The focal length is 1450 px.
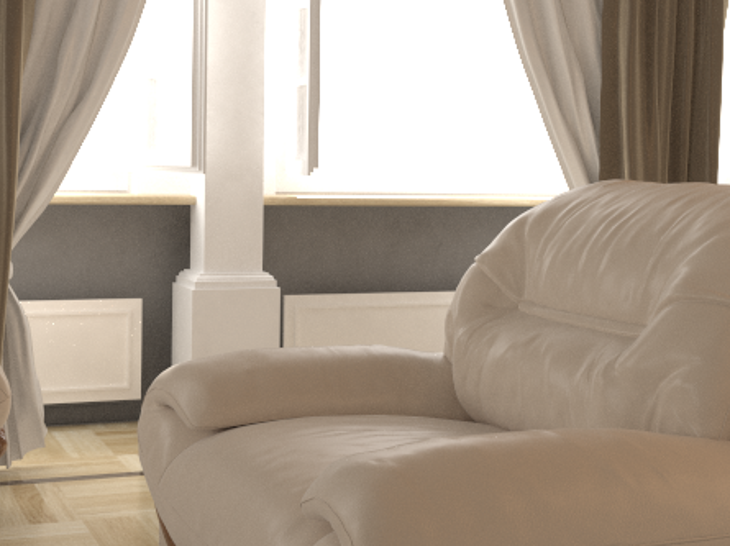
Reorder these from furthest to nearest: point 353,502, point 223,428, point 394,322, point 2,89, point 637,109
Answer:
point 394,322
point 637,109
point 2,89
point 223,428
point 353,502

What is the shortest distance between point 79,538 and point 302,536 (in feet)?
5.87

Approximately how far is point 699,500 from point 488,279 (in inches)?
38.3

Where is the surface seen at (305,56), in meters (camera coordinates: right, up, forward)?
(-0.21, 0.76, 5.15)

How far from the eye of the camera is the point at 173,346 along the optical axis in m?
5.18

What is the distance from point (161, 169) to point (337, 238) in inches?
31.8

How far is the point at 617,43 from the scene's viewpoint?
494 cm

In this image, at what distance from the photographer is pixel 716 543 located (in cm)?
184

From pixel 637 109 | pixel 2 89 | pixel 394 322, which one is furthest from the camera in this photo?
pixel 394 322

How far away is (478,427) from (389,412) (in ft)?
0.66

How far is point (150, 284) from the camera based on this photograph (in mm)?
5270

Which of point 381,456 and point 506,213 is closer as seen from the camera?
point 381,456

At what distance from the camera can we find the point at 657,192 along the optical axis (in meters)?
2.52

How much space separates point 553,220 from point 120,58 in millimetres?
2160

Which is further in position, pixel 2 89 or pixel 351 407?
pixel 2 89

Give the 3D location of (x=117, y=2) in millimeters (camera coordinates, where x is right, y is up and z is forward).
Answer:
(-743, 818, 4459)

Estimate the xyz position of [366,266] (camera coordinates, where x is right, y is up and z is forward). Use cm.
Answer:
(1, 3, 553)

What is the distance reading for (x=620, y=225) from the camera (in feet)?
8.06

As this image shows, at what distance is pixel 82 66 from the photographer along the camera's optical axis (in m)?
4.43

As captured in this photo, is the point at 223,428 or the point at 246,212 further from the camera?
the point at 246,212

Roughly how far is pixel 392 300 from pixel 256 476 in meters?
3.23

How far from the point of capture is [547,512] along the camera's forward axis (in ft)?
5.83

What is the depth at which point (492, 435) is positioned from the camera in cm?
194
